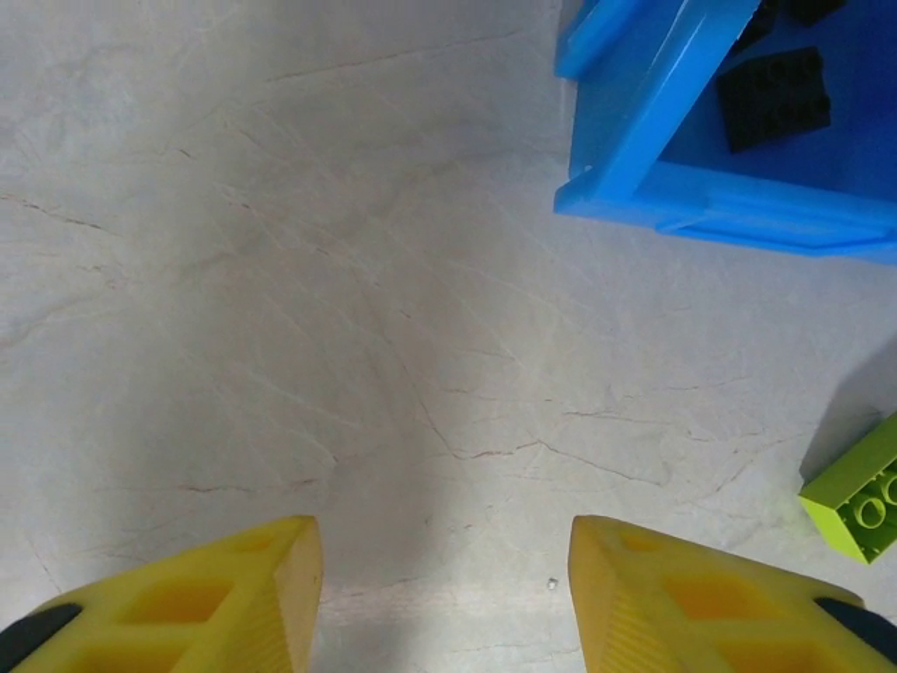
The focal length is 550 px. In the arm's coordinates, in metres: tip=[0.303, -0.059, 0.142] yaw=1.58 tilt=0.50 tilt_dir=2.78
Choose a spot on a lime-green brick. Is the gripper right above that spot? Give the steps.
Lime-green brick: at (858, 494)
Going straight down, the gripper lands at: (380, 430)
Offset right in the image ≈ 0.203 m
Offset up in the image ≈ -0.032 m
Image right, in the arm's axes = (cos(yaw), sin(yaw)) = (cos(1.58), sin(1.58)) = (-0.009, 1.000)
Image up, in the arm's axes = (-sin(yaw), cos(yaw)) = (-1.000, -0.009)
Move = offset right * image right + offset up * image up = 0.203 * (-0.009, 1.000) + (-0.032) * (-1.000, -0.009) = (0.030, 0.203) m
Target = tip + move = (0.303, -0.059) + (0.030, 0.203) = (0.333, 0.144) m
Length of the move = sqrt(0.030^2 + 0.203^2) = 0.205 m
Lined up (within 0.02 m)? 0.205 >= 0.02, so no
